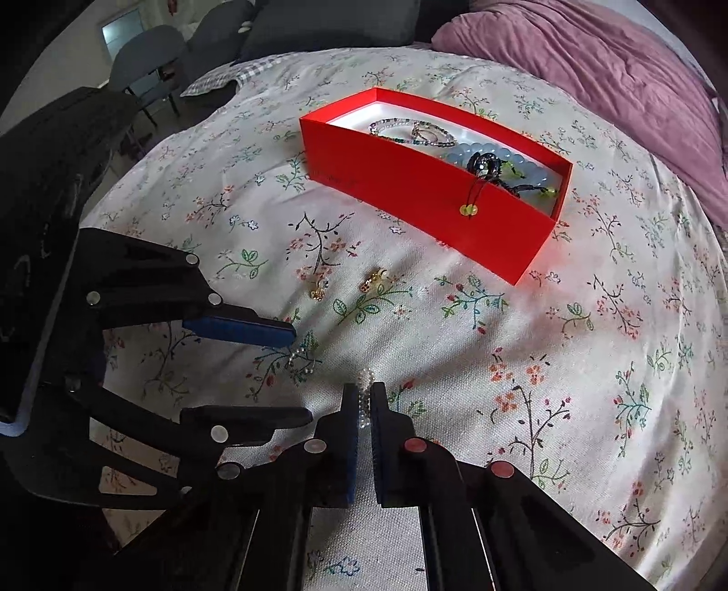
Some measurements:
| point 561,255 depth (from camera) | 0.162 metres. |
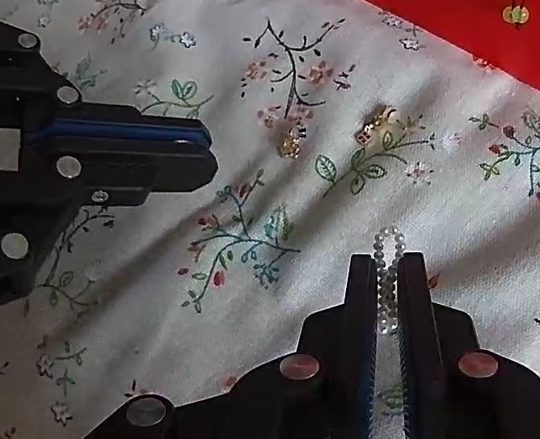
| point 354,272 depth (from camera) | 0.115 metres. |
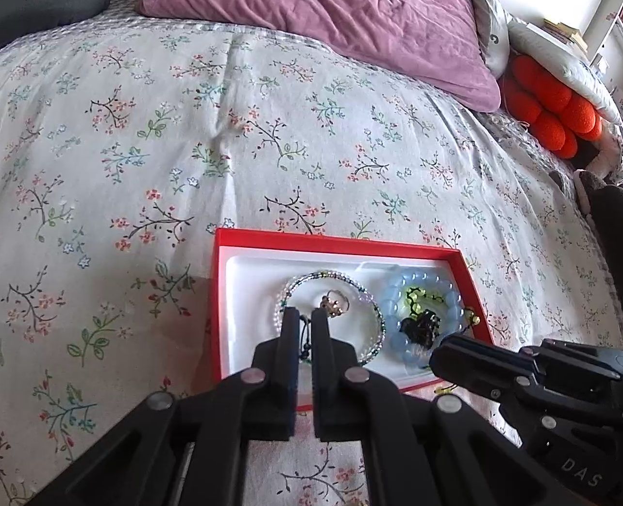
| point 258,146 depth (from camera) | 0.255 metres. |
